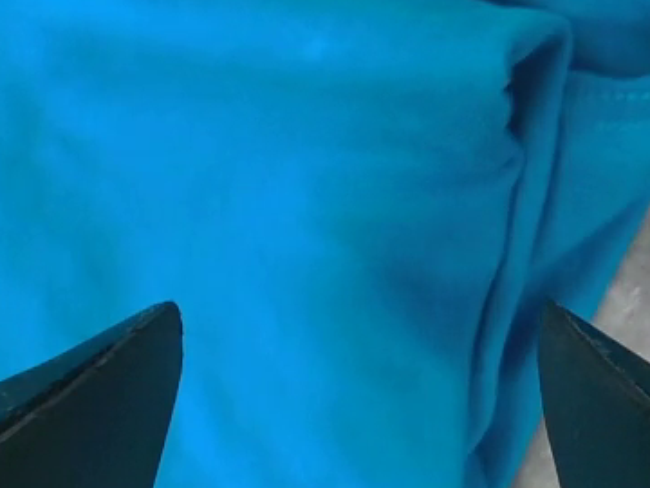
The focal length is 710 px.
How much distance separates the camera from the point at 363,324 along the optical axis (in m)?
0.17

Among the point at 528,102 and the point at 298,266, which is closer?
the point at 528,102

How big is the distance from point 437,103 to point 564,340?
0.05 meters

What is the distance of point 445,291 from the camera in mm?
163

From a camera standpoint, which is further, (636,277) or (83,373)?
(636,277)

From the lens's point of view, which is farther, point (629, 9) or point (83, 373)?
point (629, 9)

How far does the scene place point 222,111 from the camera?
17.8 cm

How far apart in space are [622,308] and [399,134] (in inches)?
2.98

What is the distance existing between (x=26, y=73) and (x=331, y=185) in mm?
100

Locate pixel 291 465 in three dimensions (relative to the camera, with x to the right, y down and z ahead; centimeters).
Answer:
(-0.9, 6.1, 19.8)

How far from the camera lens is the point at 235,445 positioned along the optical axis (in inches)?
8.11

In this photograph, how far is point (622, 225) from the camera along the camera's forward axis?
6.35 inches

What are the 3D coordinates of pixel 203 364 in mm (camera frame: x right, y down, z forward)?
(-34, 34, 206)

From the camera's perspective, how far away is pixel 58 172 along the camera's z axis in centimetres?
21.5

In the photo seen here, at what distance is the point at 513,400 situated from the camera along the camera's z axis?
18.3cm

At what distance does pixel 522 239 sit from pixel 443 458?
0.191 feet

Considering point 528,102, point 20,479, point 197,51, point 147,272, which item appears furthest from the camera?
point 147,272

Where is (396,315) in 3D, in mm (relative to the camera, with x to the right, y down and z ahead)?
(17, 17, 169)

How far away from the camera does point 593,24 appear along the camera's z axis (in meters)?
0.15

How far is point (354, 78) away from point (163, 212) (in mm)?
77

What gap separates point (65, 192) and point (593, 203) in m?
0.15

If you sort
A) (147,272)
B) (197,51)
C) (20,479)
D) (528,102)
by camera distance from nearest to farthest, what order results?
1. (20,479)
2. (528,102)
3. (197,51)
4. (147,272)

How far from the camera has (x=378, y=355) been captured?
0.17 meters
